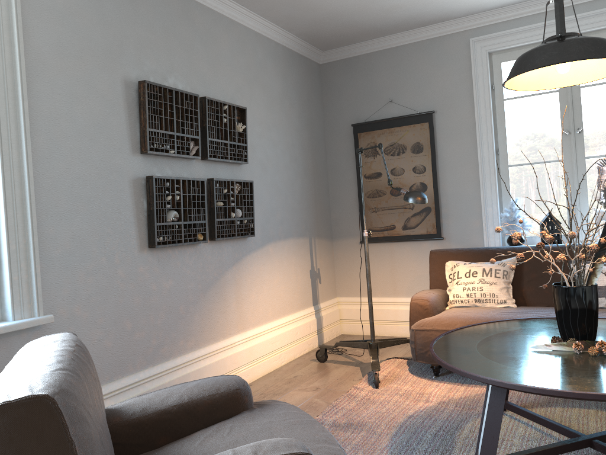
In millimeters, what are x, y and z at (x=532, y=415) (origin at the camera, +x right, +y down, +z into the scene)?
(1133, 943, 2586)

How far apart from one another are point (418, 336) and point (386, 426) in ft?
2.88

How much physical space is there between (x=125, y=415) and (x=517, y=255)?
1.69 metres

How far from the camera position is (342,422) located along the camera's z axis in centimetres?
277

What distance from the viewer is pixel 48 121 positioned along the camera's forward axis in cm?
251

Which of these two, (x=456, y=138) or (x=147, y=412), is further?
(x=456, y=138)

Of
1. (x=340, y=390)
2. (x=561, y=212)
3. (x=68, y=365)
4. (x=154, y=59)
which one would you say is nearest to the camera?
(x=68, y=365)

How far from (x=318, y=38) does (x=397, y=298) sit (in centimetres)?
246

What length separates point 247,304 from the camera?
3.84m

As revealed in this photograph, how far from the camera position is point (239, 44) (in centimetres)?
397

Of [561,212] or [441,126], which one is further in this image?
[441,126]

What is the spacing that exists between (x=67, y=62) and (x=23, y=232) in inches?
35.0

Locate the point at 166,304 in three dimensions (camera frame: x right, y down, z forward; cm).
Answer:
(-81, 48, 312)

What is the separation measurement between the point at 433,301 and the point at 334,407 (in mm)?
1072

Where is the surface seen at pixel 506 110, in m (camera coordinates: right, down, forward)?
(1.71, -0.95, 4.40)

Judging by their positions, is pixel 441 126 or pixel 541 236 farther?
pixel 441 126

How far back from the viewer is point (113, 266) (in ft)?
9.17

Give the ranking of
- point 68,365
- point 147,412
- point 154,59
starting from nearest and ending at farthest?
point 68,365, point 147,412, point 154,59

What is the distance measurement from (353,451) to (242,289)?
5.29 feet

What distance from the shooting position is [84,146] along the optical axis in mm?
2678

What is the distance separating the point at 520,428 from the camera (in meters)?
2.60

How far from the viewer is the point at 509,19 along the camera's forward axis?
431cm

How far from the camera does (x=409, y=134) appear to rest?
4.72m
